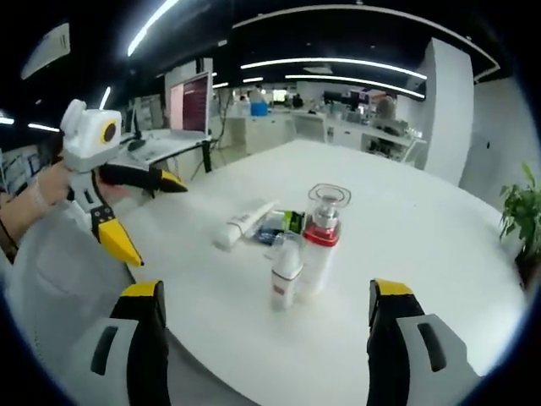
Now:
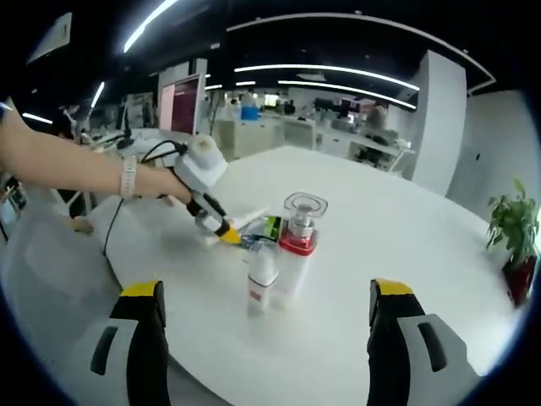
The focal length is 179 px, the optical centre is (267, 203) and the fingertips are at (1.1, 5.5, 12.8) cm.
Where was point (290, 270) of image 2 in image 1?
[314, 262]
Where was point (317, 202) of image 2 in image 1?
[341, 192]
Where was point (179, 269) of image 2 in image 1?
[198, 266]
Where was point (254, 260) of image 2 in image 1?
[278, 253]
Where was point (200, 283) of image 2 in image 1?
[221, 279]
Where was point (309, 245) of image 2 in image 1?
[333, 236]
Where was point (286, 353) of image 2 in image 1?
[309, 348]
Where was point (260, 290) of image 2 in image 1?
[284, 284]
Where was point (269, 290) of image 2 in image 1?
[293, 283]
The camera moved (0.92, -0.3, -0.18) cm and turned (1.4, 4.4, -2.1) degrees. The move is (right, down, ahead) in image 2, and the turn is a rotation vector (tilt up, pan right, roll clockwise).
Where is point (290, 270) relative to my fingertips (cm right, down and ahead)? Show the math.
Same point in image 1: (314, 262)
Lens distortion: small
With the camera's turn undone = (314, 262) rotated by (-1.4, -4.4, 2.1) degrees = (298, 267)
Parallax in x = 298 - 290 = 8 px, too small to triangulate
Depth by eye ≈ 18.3 cm
Right of the camera ≈ 2.4 cm
Down from the camera ≈ 7.2 cm
From the fingertips = (right, down, depth) - fingertips = (2.4, 7.2, 18.3) - (1.1, 5.5, 12.8) = (1.3, 1.7, 5.5) cm
Between the fingers? no
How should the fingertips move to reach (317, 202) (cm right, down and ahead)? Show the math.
Same point in image 1: (341, 192)
Lens distortion: small
With the camera's turn undone = (341, 192) rotated by (-1.4, -4.4, 2.1) degrees = (326, 199)
Parallax in x = 326 - 317 = 9 px, too small to triangulate
Depth by eye ≈ 16.5 cm
Right of the camera = (x - centre x) · depth / focal length = (317 - 267) · 16.5 / 179 = 4.6 cm
Down from the camera = (y - centre y) · depth / focal length = (202 - 203) · 16.5 / 179 = -0.1 cm
From the fingertips = (right, down, depth) - fingertips = (4.6, -0.1, 16.5) - (1.1, 5.5, 12.8) = (3.5, -5.6, 3.7) cm
Between the fingers? no
